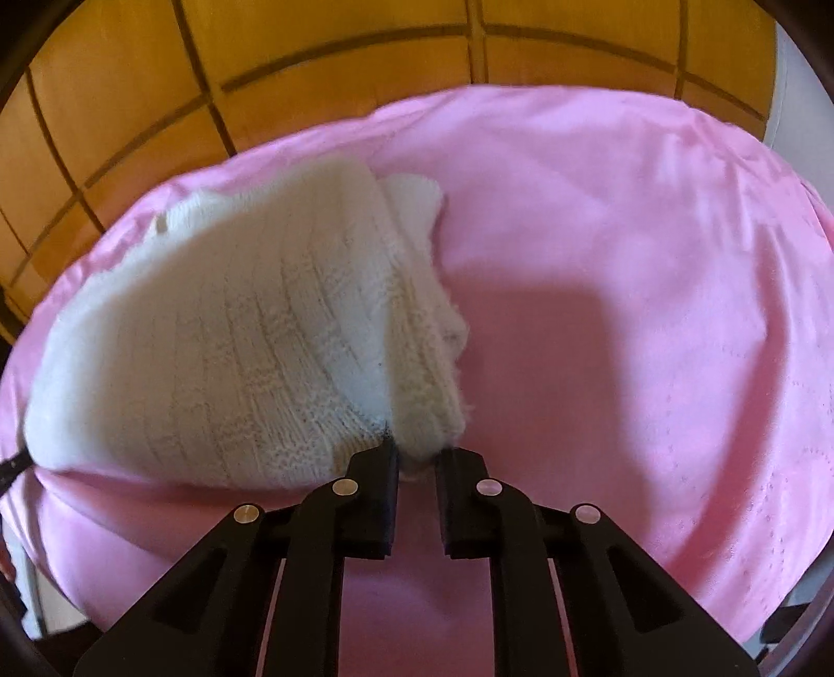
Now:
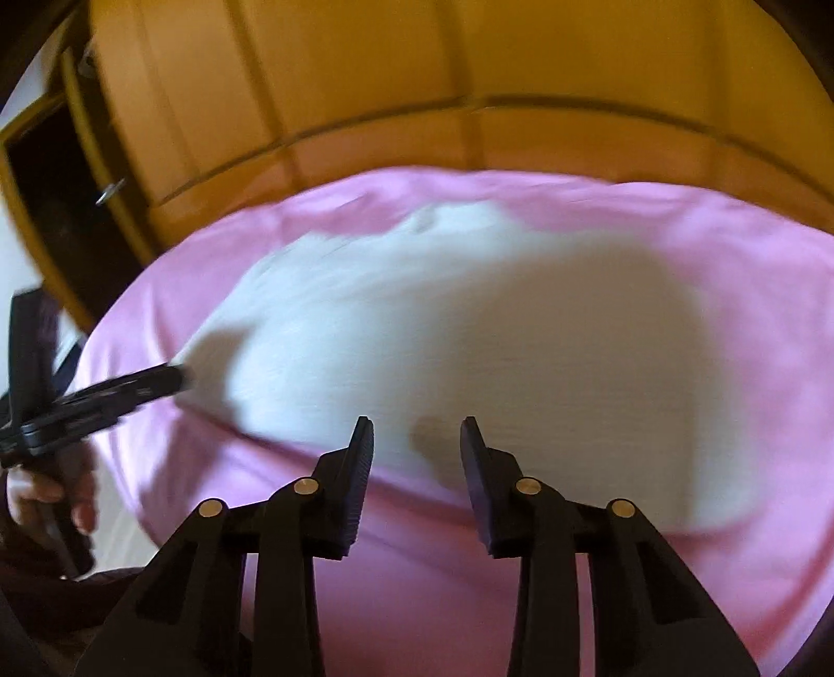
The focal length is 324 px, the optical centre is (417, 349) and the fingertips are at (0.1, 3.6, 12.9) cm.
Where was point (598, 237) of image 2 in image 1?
[294, 175]
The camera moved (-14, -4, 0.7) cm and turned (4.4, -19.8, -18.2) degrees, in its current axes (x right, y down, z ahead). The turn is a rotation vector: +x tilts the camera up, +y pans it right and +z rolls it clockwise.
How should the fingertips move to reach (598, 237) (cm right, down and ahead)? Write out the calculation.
Match in image 1: (294, 175)
Lens distortion: too large to triangulate
Estimated depth ≈ 25.3 cm
Right of the camera ≈ 16.8 cm
Down from the camera ≈ -10.4 cm
From the fingertips = (right, down, depth) − fingertips = (16.8, -10.4, 25.3) − (0.1, 3.6, 12.9) = (16.7, -14.0, 12.4) cm
Would closing now pinch that exact spot? no
